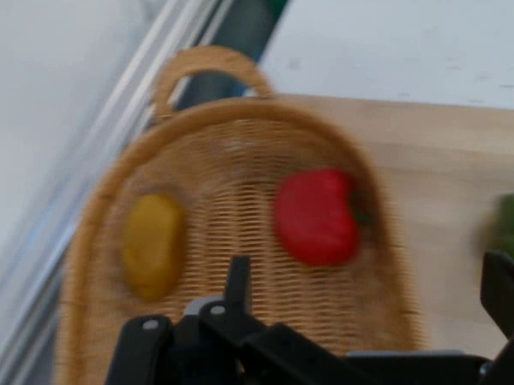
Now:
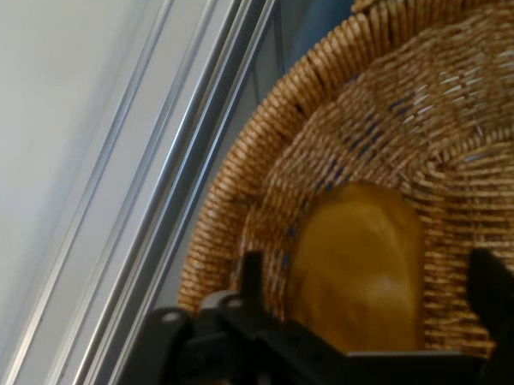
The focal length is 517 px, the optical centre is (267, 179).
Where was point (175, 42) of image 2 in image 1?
[95, 150]
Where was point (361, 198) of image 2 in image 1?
[154, 196]
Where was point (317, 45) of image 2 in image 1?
[140, 135]
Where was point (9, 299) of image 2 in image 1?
out of view
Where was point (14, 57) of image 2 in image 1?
[4, 150]
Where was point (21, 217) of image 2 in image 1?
out of view
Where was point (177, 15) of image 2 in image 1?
[98, 137]
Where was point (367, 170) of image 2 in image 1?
[168, 195]
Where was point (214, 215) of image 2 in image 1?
[90, 200]
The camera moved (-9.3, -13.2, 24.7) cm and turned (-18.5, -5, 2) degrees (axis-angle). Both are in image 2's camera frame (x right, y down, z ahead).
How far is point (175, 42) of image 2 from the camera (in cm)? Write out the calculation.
Match in image 1: (95, 150)
Lens distortion: small
Corrected for the turn = (95, 150) rotated by (18.5, 5, -2) degrees = (130, -18)
Parallax in y = -18 − 42 = -60 px
Pixels from centre = -18 − 179 = -197 px
Depth = (focal length × move down − pixels from centre × move ahead) ÷ parallax = (517 × (-13.2) − (-197) × 24.7) ÷ (-60) = (-6824.4 − (-4865.9)) ÷ (-60) = -1958.5 ÷ (-60) = 32.6 cm
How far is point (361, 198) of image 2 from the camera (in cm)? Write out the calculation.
Match in image 1: (154, 196)
Lens distortion: small
Corrected for the turn = (154, 196) rotated by (18.5, 5, -2) degrees = (195, 29)
Parallax in y = 29 − 198 = -169 px
Pixels from centre = 29 − 179 = -150 px
Depth = (focal length × move down − pixels from centre × move ahead) ÷ parallax = (517 × (-13.2) − (-150) × 24.7) ÷ (-169) = (-6824.4 − (-3705)) ÷ (-169) = -3119.4 ÷ (-169) = 18.5 cm
